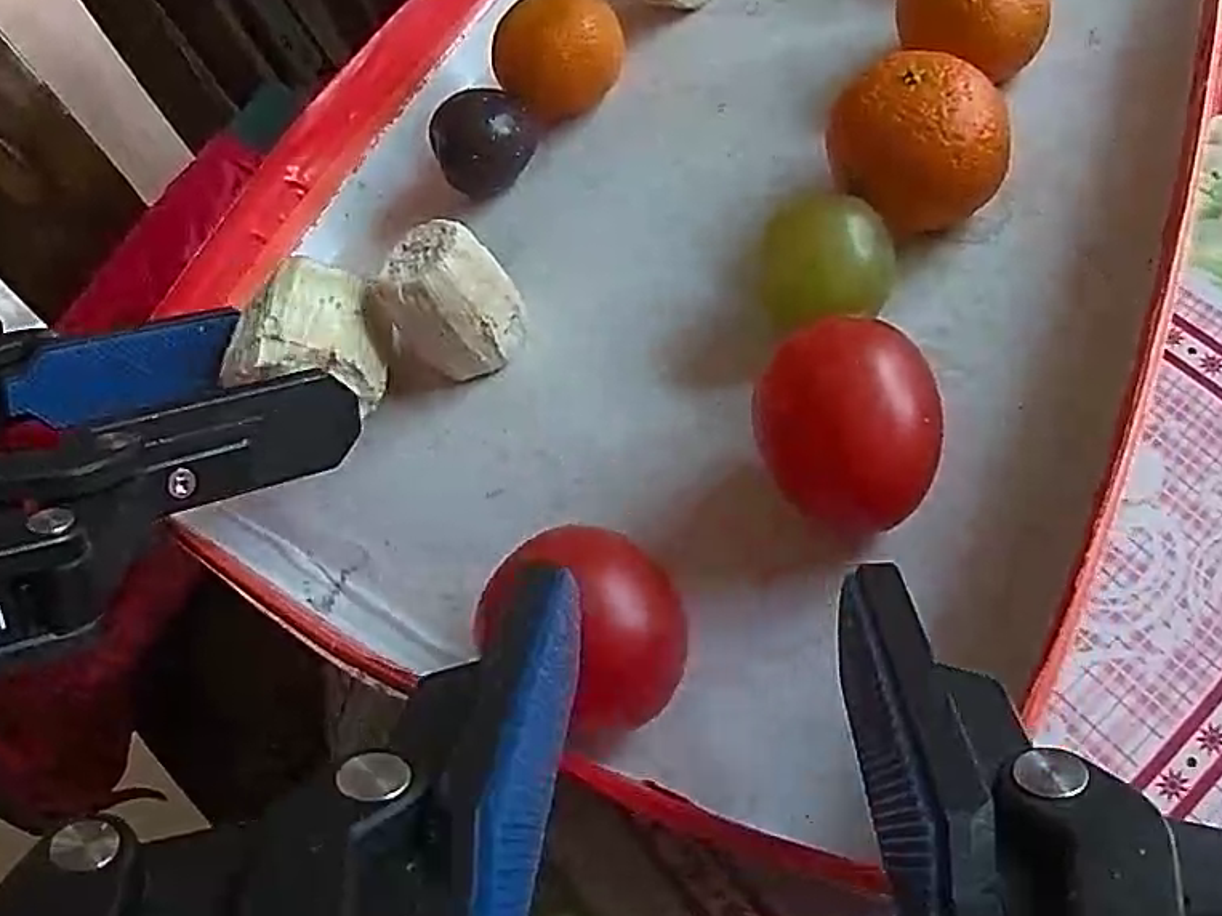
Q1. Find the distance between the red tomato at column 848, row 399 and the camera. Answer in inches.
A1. 5.6 inches

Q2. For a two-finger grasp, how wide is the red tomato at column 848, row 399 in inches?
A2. 1.1 inches

